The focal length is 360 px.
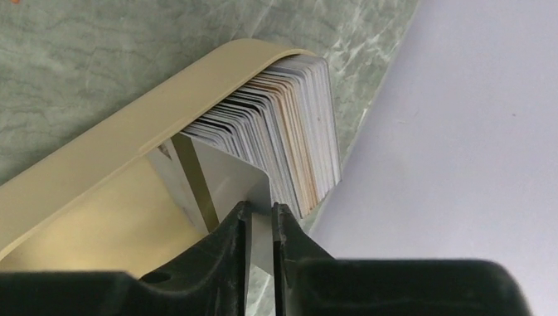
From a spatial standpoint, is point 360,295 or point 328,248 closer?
point 360,295

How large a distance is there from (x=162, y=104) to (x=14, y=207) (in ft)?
0.212

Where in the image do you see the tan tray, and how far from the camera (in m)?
(76, 162), 0.135 m

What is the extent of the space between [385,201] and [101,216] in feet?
0.906

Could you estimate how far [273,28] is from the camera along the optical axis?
0.212 metres

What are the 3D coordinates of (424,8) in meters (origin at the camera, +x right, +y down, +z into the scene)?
(0.151, -0.155, 0.376)

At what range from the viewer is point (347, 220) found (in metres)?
0.387

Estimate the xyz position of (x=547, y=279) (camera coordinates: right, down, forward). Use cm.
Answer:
(21.3, 9.7, 28.2)

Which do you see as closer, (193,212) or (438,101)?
(193,212)

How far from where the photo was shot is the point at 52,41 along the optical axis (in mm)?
134

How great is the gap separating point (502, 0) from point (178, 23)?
1.060ft

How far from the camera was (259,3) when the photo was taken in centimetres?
19.8

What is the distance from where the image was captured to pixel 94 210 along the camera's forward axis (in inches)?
6.69

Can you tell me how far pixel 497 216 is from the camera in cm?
31.0

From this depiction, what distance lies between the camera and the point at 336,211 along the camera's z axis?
0.396 meters

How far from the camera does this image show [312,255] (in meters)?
0.084

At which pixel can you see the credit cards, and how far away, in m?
[292,124], 0.169 m

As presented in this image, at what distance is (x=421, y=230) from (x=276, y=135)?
0.240 metres

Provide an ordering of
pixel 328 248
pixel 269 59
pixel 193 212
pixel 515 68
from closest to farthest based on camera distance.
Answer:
pixel 269 59, pixel 193 212, pixel 515 68, pixel 328 248
